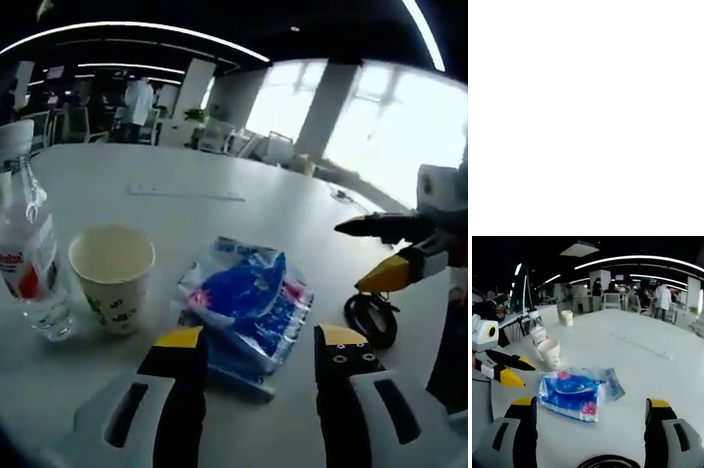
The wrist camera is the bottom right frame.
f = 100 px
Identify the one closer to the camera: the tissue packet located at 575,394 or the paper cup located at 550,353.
the tissue packet
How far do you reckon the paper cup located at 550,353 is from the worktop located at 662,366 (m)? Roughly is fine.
approx. 0.36 meters
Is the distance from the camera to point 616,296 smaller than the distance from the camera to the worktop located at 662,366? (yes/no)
no
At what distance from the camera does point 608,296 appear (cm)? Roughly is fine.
approx. 244 centimeters
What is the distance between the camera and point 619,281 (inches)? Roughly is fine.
approx. 106 inches
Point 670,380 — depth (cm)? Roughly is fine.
approx. 22 centimeters
